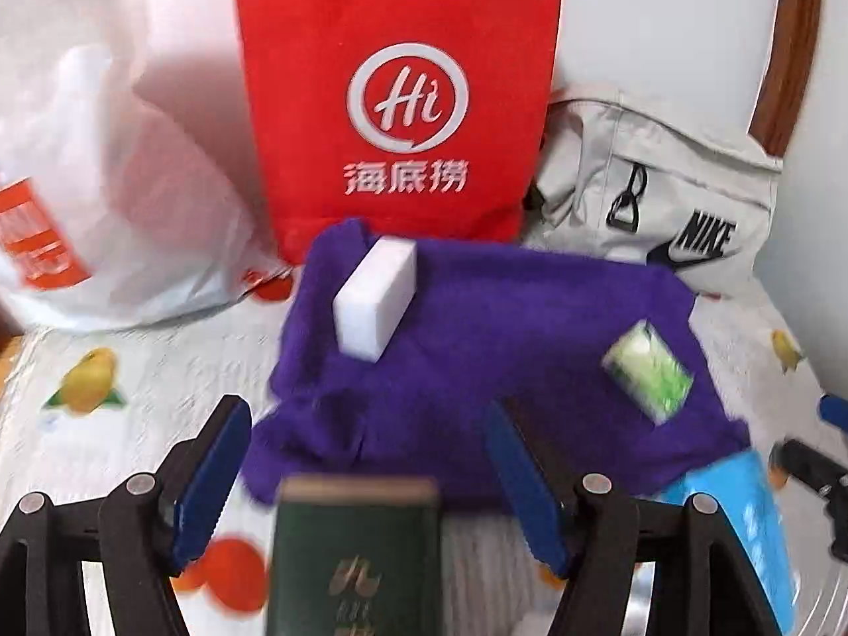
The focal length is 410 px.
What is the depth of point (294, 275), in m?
0.362
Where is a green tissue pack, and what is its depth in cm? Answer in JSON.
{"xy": [648, 370], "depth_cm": 25.7}
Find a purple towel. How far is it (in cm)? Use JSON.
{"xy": [508, 365], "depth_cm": 29.4}
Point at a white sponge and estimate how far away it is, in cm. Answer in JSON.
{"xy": [375, 301], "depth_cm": 26.3}
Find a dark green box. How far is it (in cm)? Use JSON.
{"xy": [351, 584], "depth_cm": 14.4}
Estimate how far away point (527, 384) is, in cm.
28.1
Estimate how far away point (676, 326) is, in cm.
28.9
